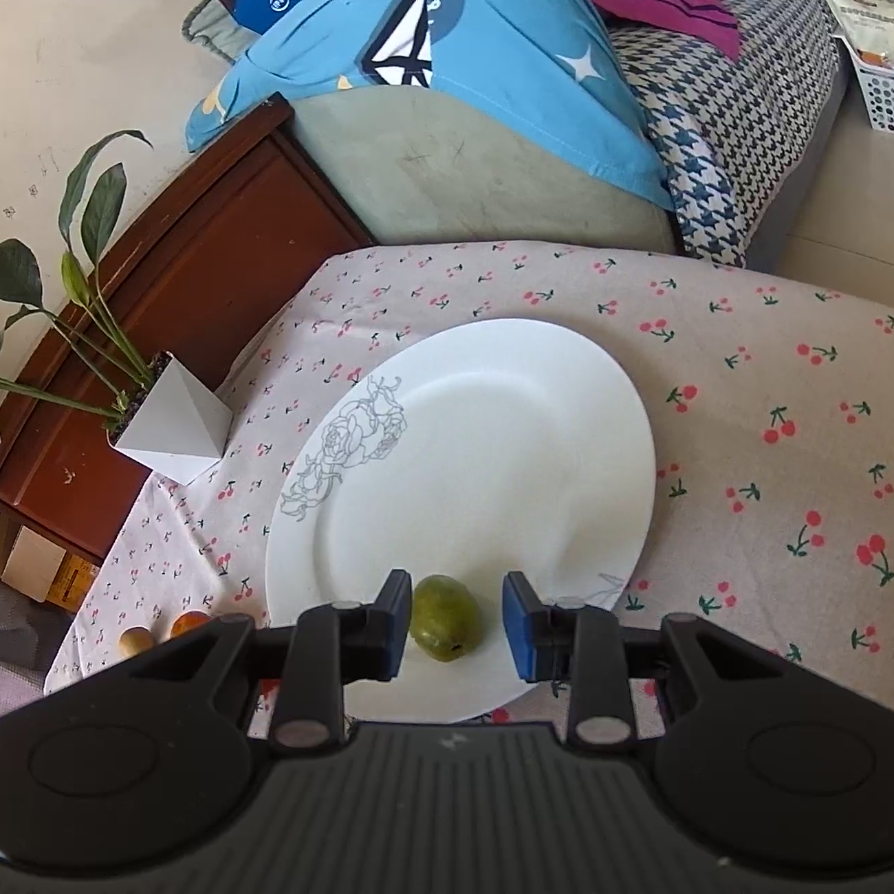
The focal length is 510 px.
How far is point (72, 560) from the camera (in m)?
0.527
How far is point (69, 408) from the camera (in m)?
0.370
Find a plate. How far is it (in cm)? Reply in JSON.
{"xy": [528, 448], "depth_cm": 22.8}
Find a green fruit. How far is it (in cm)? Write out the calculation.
Position in the image: (445, 617)
Opposite edges: (423, 578), (462, 655)
Size in the image = sqrt((462 - 423)^2 + (655 - 578)^2) = 86 px
Real size ≈ 3.3 cm
Depth = focal length * real size / size in the image = 510 * 3.3 / 86 = 19.6 cm
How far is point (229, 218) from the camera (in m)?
0.410
